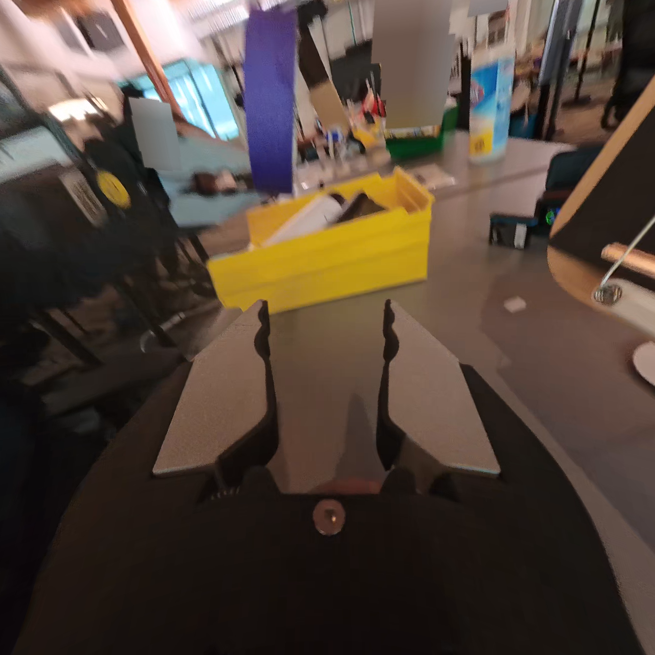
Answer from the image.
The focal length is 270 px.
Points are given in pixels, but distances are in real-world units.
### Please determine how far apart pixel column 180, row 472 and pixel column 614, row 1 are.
Roughly 737.4 cm

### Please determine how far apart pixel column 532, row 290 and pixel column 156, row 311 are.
Roughly 238.2 cm

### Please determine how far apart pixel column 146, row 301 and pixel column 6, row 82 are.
Roughly 371.6 cm

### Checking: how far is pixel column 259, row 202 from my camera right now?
Roughly 22.7 cm

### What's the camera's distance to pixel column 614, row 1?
Roughly 393.9 cm

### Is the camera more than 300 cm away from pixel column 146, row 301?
No

